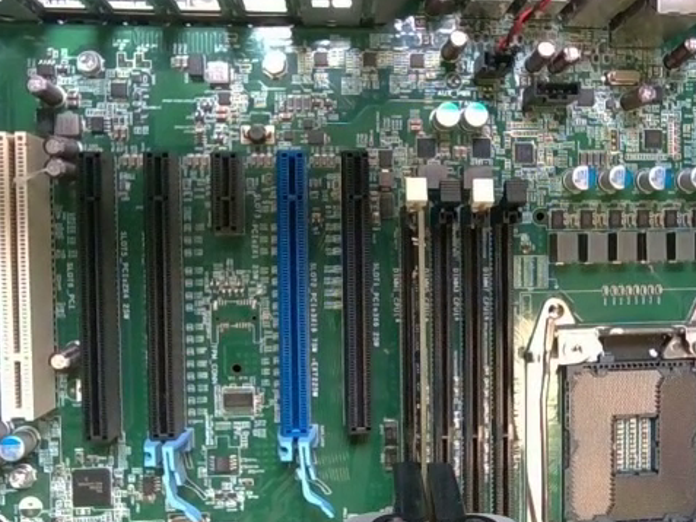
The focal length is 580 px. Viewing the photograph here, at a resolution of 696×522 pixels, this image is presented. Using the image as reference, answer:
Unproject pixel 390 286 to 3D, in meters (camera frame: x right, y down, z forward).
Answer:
(0.014, 0.009, 0.193)

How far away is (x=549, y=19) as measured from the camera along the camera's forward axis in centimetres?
19.1

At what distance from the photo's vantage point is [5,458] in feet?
0.601

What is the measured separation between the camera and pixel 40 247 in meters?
0.182

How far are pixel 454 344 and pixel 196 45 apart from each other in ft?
0.430

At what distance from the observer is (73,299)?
0.190 m

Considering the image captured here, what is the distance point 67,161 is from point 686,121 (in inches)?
8.20

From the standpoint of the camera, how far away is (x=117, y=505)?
19.2 centimetres

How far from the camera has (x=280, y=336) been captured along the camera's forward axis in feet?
0.612

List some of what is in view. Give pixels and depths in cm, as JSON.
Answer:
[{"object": "open processor socket", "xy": [639, 426], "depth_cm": 19.4}, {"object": "white clip", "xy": [419, 190], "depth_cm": 17.4}, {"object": "ram", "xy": [422, 344], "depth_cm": 19.1}]

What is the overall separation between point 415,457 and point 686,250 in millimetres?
117

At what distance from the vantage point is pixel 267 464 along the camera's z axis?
193 mm

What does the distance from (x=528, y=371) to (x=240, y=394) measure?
3.86 inches

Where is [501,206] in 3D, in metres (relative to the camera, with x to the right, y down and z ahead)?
(0.049, -0.018, 0.182)

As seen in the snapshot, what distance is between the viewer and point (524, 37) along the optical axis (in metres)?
0.192
